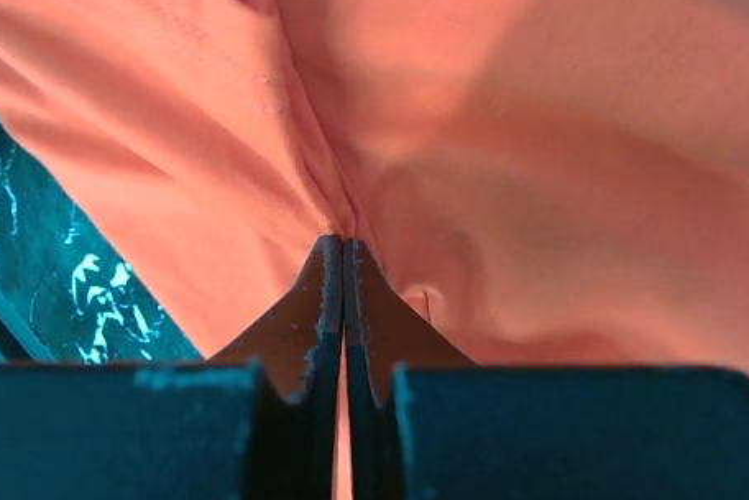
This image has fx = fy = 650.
The orange cloth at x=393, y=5 — how far ahead of the fingertips along the approach axis?
Answer: 4.4 cm
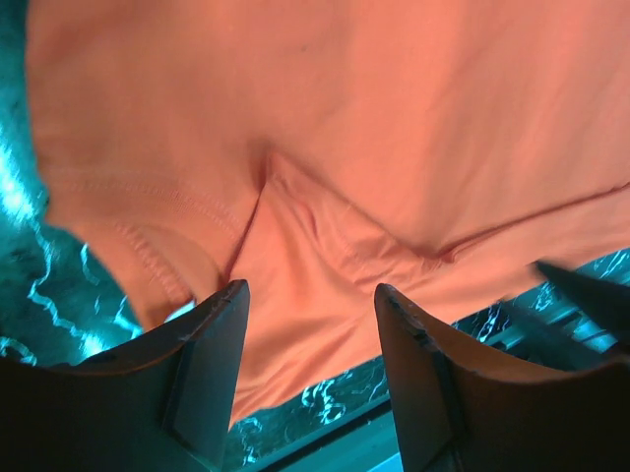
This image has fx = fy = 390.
The orange cloth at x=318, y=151 — how far ahead of the fingertips along the approach axis?
Answer: 8.9 cm
